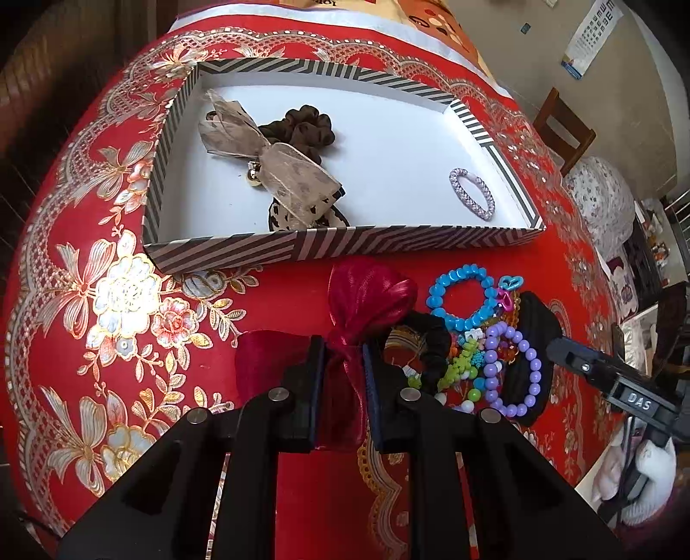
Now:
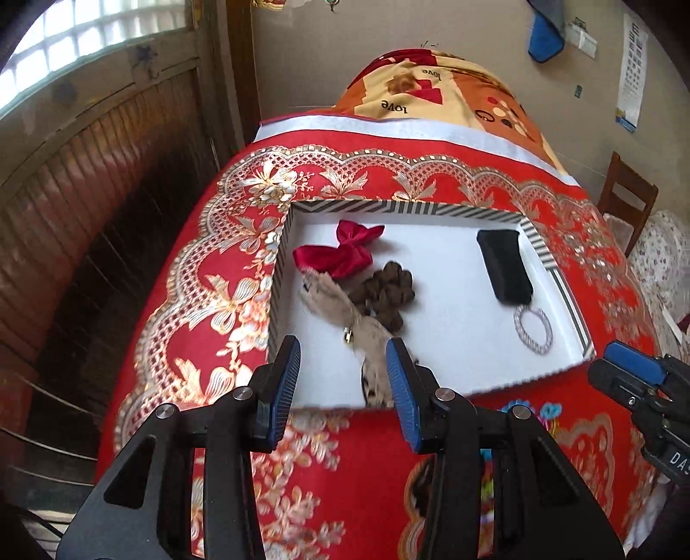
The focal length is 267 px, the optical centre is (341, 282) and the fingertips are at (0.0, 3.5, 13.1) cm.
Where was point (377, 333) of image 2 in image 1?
[290, 158]
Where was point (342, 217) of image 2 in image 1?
[253, 79]
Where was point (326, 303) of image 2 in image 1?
[230, 131]
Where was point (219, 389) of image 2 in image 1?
[98, 265]
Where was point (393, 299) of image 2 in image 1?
[309, 137]
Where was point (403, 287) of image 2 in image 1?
[321, 126]
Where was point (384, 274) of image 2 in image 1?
[298, 113]
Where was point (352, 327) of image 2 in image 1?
[259, 155]
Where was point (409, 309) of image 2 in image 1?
[330, 154]
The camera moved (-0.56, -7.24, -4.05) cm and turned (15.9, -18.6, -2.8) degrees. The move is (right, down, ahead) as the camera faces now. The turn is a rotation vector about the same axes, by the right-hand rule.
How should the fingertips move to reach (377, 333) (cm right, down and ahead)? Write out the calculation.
In image 1: (290, 158)
Lens distortion: too large to triangulate
Depth: about 20.5 cm
Right of the camera = (x - centre x) * depth / focal length = (377 - 341) * 20.5 / 267 = 2.8 cm
Down from the camera = (y - centre y) * depth / focal length = (333 - 282) * 20.5 / 267 = 3.9 cm
From the fingertips = (right, down, depth) - fingertips = (2.8, 3.9, 20.5) - (0.0, 3.5, 13.1) = (2.8, 0.4, 7.4) cm
Between the fingers? no
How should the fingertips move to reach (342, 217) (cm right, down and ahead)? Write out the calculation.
In image 1: (253, 79)
Lens distortion: too large to triangulate
Depth: about 31.8 cm
Right of the camera: about 0.1 cm
Down from the camera: about -7.9 cm
From the fingertips = (right, down, depth) - fingertips = (0.1, -7.9, 31.8) - (0.0, 3.5, 13.1) = (0.1, -11.4, 18.7) cm
Between the fingers? no
